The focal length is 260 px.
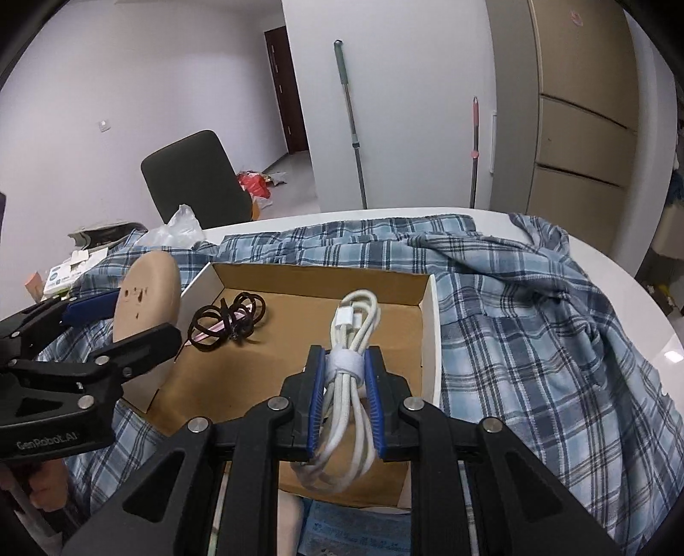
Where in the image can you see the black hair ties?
(229, 323)

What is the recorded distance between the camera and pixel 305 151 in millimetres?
3679

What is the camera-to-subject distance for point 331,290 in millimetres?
256

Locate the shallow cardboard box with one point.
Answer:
(430, 342)

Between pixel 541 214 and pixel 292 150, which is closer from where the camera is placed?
pixel 541 214

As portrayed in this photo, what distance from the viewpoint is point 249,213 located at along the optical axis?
1.21 meters

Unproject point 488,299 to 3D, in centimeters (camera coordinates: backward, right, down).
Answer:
(-23.0, 14.6, 1.4)

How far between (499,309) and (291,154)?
4197mm

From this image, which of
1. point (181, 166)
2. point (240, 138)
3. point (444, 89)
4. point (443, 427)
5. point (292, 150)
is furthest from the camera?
point (292, 150)

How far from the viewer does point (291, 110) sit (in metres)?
3.24

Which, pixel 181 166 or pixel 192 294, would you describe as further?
pixel 181 166

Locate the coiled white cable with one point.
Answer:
(351, 377)

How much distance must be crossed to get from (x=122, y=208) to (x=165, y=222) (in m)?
0.82

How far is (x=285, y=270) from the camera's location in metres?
0.26

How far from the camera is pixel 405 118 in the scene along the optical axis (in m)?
1.02

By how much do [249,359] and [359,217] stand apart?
0.27 metres

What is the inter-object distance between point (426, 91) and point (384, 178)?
1.662 feet

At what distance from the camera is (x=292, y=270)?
0.829 feet

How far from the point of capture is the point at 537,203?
2.330ft

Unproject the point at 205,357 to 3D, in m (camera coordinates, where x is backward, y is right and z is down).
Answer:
(-0.225, -0.131, 0.070)
